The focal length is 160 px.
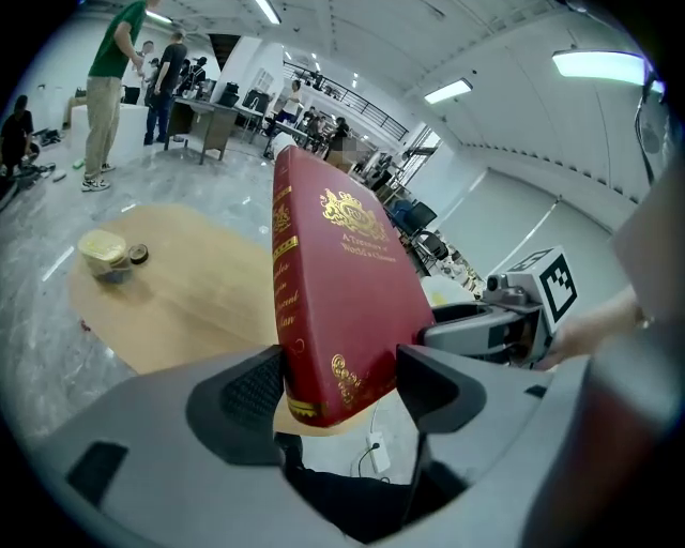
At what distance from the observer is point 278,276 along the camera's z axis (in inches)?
3.51

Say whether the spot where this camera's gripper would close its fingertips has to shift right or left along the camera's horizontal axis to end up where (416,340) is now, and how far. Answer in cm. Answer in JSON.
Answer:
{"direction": "right", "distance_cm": 5.0}

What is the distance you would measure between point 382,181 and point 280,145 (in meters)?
2.877

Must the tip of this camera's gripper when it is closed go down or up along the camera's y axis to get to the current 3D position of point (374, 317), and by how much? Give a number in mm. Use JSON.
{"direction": "up", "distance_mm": 24}

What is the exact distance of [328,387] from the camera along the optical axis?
62 mm

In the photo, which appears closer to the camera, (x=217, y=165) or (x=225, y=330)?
(x=225, y=330)

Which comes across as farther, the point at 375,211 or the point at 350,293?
the point at 375,211

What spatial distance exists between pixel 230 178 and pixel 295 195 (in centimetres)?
225.6

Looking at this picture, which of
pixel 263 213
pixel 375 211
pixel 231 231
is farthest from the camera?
pixel 263 213

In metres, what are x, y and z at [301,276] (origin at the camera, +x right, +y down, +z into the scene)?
(-0.021, 0.003, 0.083)

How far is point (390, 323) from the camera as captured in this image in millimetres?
104

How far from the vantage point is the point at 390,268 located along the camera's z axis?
12.7 centimetres

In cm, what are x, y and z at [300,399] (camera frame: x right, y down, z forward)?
(-1.9, 6.1, 6.3)

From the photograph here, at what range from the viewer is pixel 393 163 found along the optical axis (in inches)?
151.99

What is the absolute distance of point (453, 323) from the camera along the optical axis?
115 mm

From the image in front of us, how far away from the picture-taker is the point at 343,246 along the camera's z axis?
10.7 centimetres

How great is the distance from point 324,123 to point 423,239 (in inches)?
186.39

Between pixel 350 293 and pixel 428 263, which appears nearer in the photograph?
pixel 350 293

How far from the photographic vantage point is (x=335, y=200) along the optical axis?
4.87 inches

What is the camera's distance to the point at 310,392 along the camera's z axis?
2.43 inches

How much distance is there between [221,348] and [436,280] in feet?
7.826

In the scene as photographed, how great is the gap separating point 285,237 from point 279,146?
10.842 feet

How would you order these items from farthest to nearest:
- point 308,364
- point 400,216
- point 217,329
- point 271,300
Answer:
point 400,216 → point 271,300 → point 217,329 → point 308,364

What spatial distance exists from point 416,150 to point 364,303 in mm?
6341

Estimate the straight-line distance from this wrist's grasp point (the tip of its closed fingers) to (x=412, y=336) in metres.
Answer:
0.046

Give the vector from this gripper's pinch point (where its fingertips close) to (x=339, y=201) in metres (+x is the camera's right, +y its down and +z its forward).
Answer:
(-0.009, -0.110, 0.017)

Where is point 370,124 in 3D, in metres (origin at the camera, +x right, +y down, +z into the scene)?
(1.010, -5.022, 4.401)
